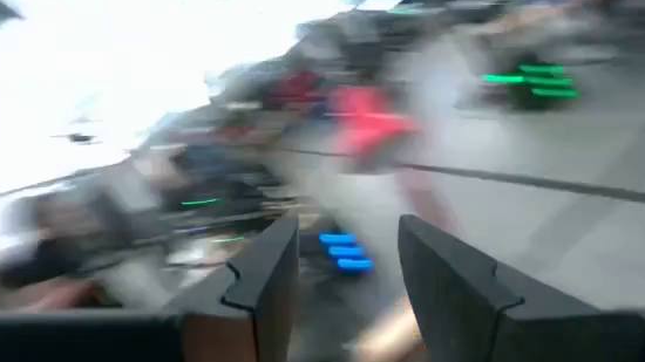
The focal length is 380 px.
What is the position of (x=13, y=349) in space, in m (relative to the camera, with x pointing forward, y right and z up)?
(0.034, -0.027, -0.015)

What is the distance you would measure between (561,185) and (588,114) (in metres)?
0.84

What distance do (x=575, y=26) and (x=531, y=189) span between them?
152.3 cm

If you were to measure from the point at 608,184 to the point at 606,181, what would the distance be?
0.112 ft

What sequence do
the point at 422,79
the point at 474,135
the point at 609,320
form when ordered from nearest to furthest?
the point at 609,320
the point at 474,135
the point at 422,79

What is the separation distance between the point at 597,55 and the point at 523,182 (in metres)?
1.37

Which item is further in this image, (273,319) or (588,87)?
(588,87)

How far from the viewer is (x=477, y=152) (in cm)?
323.8

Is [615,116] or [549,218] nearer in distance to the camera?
[549,218]

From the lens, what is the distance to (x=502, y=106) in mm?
3540

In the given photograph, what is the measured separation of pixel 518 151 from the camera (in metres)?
2.88

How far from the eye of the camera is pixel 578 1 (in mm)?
2874

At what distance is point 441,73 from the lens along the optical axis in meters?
4.30

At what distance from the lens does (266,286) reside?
0.219ft

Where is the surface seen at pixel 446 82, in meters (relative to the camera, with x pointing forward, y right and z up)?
(4.300, 1.405, 1.124)

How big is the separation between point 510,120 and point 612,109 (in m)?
0.83

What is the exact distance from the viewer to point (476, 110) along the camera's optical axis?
3.98 m

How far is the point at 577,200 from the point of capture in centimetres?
213.2

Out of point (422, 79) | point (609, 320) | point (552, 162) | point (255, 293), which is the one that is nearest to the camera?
point (609, 320)

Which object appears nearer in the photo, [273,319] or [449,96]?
[273,319]

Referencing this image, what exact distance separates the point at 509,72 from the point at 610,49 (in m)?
0.72

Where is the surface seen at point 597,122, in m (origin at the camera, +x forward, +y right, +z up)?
(2.603, 1.887, 0.404)

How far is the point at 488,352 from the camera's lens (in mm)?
64
